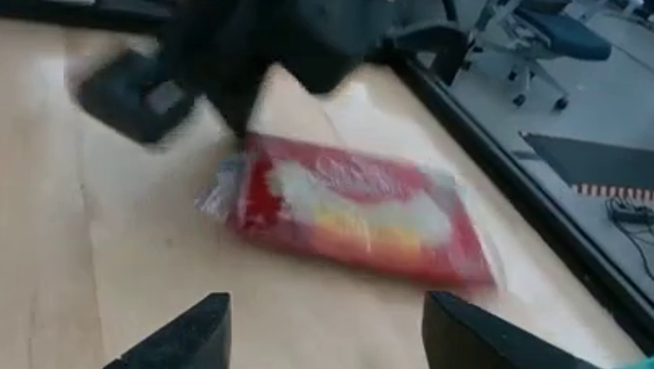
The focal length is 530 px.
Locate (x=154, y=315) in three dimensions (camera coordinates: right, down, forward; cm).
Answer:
(-7.4, 5.6, 21.7)

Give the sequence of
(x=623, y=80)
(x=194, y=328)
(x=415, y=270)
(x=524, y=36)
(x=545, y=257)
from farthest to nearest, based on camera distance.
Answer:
1. (x=623, y=80)
2. (x=524, y=36)
3. (x=545, y=257)
4. (x=415, y=270)
5. (x=194, y=328)

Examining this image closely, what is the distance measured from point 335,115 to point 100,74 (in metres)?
0.213

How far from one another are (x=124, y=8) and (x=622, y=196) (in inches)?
106.79

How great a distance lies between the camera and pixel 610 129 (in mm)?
3321

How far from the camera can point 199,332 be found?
8.0 cm

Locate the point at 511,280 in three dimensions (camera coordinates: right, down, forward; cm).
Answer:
(11.2, 5.9, 33.2)

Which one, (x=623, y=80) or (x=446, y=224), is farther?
(x=623, y=80)

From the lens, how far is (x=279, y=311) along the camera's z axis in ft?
0.804

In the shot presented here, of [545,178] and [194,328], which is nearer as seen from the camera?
[194,328]

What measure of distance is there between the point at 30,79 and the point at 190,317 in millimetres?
292

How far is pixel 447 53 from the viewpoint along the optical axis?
549 millimetres

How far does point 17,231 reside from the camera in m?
0.223

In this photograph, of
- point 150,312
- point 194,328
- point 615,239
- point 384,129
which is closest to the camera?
point 194,328

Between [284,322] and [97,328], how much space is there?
0.083 metres

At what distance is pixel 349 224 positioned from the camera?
0.928ft

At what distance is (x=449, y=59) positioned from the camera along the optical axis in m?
0.554

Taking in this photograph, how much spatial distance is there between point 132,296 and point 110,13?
25.6cm

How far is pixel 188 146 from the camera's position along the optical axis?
0.318 metres

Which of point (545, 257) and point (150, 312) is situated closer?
point (150, 312)

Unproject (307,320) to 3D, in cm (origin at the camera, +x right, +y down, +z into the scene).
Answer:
(-1.0, 6.5, 24.6)

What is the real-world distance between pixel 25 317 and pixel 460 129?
0.361 meters

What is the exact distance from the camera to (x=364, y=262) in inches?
10.98
